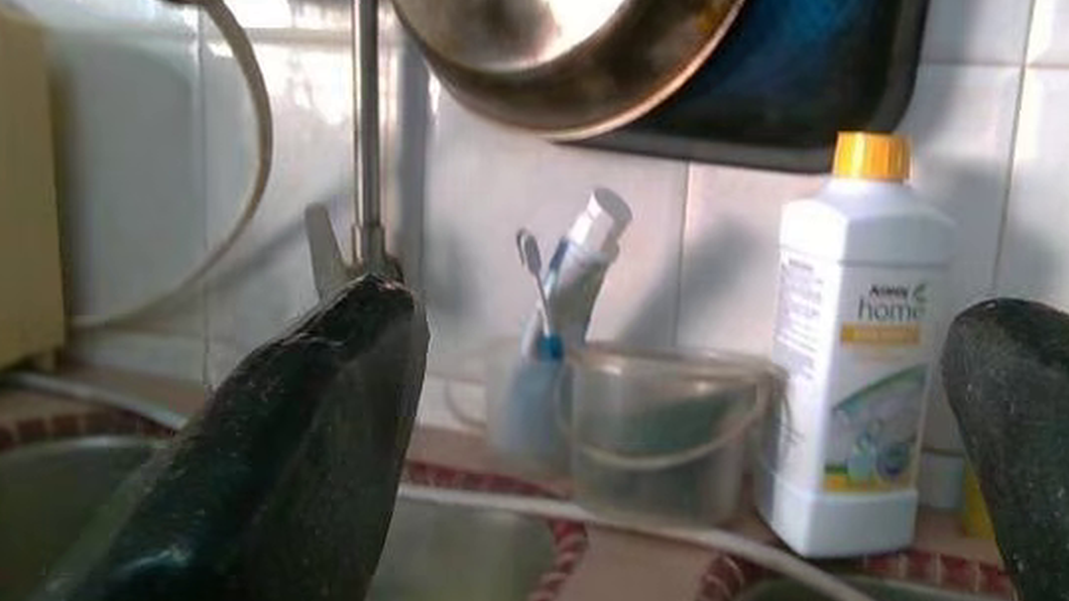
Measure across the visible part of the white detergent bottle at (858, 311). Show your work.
Actual size ≈ 22.9 cm
Edge pixels: (831, 556), (878, 133)
Apparent size = √((878 - 831)² + (556 - 133)²) = 426 px
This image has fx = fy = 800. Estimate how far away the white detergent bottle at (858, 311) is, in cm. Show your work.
Distance = focal length × actual size / apparent size = 800 × 22.9 / 426 = 43.0 cm
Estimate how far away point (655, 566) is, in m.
0.414
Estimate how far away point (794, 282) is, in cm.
44.1
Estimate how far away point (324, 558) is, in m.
0.069
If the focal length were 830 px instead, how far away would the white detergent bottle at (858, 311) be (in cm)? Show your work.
Distance = focal length × actual size / apparent size = 830 × 22.9 / 426 = 44.6 cm
